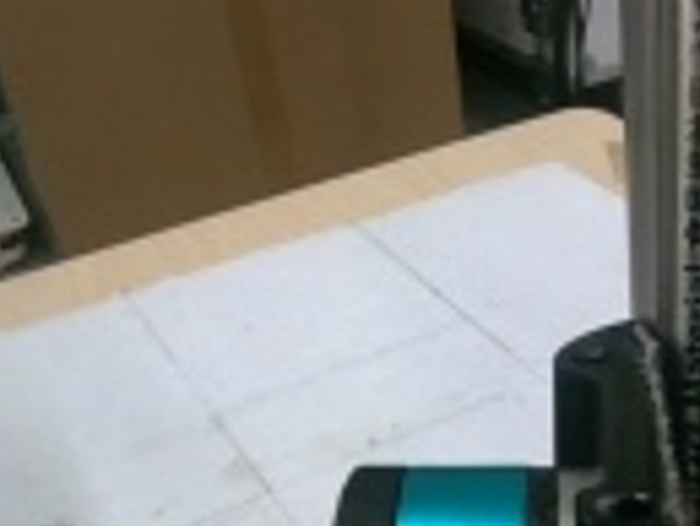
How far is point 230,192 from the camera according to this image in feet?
7.279

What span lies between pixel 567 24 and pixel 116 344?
1536 mm

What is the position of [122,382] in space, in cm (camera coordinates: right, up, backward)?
(-10.1, -5.6, -56.4)

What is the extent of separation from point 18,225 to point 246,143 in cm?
40.9

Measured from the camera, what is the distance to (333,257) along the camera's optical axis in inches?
25.30

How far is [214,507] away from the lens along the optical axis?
467 millimetres

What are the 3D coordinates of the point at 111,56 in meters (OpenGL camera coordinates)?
(-0.375, 0.331, -2.072)

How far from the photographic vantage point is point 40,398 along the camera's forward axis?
562 millimetres

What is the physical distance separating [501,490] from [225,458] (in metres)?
0.418

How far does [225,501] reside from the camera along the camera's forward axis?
471 millimetres

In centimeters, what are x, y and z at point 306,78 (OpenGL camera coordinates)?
(-6.6, 32.2, -218.0)

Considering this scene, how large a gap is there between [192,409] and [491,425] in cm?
13.5

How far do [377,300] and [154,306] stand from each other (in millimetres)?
114

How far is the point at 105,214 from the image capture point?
7.123 ft

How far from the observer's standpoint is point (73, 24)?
2035 millimetres

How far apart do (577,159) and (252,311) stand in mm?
242

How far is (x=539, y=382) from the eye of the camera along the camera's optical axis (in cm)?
50.7

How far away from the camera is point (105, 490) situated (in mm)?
490
